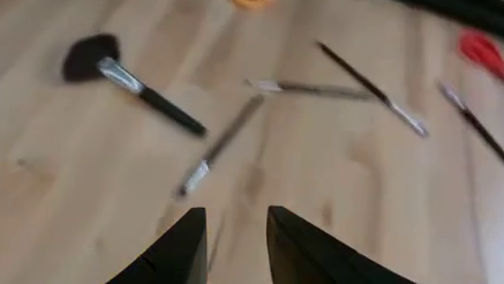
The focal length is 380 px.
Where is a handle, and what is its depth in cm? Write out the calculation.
Position in the image: (150, 96)
Endpoints: (142, 91), (204, 135)
Span in pixels = √((204 − 142)² + (135 − 91)²) = 76 px
Actual span ≈ 6.9 cm
Distance from the camera = focal length × actual span ÷ span in pixels = 380 × 6.9 ÷ 76 = 34.5 cm
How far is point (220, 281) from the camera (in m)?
0.276
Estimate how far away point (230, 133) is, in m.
0.346
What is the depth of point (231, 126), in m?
0.351
